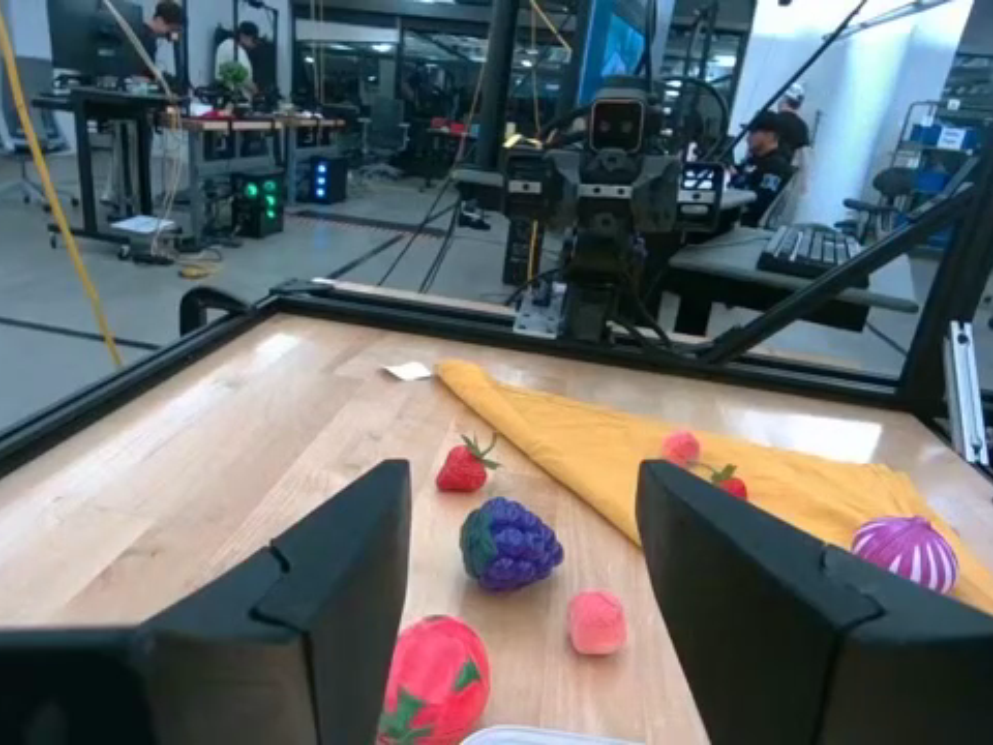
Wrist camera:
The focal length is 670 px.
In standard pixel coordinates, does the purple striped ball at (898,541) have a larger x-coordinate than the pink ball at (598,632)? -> yes
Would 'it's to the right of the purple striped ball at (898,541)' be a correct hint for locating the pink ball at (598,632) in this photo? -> no
